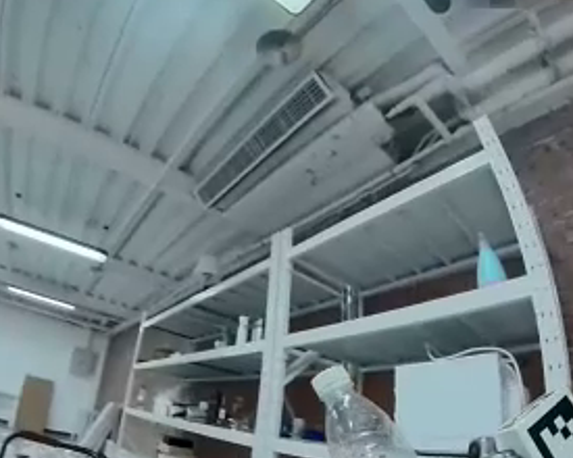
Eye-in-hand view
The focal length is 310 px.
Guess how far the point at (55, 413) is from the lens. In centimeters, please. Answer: 399.0 centimeters or so.
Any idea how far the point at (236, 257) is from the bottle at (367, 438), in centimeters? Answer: The distance is about 273.1 centimeters.
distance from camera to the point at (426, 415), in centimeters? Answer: I'd estimate 76.3 centimeters.
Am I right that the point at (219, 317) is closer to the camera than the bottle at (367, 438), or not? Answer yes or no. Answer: no
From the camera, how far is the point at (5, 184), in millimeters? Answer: The point at (5, 184) sits about 2401 millimeters away.
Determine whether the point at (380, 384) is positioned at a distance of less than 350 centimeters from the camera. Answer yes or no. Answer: yes
